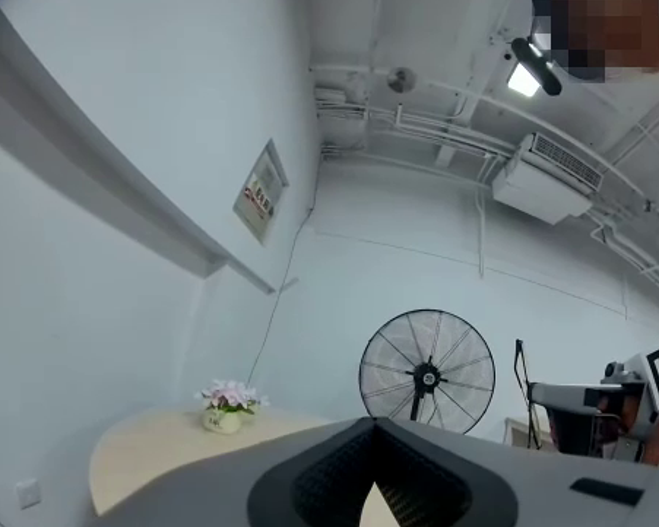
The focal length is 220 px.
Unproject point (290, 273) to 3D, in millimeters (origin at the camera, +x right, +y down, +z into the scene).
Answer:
(-367, 91, 2070)

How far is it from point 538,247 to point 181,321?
3.288 m

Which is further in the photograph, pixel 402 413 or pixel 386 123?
pixel 386 123

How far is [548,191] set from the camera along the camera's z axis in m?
1.541

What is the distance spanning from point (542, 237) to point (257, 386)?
3.431m

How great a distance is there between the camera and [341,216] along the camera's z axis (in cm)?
224.7

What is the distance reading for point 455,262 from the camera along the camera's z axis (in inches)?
75.48

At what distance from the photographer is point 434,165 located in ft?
7.554

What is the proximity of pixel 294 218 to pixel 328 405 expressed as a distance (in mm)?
1671

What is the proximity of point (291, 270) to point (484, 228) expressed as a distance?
201.7 cm

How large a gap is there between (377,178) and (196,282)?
2010mm

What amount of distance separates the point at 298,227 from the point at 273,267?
1.891 ft

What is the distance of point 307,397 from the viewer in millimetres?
1624

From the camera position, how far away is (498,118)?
1.621m

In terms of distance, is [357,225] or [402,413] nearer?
[402,413]

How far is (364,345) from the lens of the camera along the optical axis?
173.5cm

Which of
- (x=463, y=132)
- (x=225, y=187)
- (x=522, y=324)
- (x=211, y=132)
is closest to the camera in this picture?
(x=211, y=132)

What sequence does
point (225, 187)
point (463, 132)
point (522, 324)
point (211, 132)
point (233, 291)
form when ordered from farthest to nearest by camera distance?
point (463, 132)
point (522, 324)
point (233, 291)
point (225, 187)
point (211, 132)

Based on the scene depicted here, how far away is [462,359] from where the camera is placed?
102.4cm

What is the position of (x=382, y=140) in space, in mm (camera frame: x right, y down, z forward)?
(538, -1388, 2326)

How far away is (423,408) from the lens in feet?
3.313

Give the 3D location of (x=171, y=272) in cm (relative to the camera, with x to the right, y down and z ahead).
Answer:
(-79.3, 1.8, 102.9)
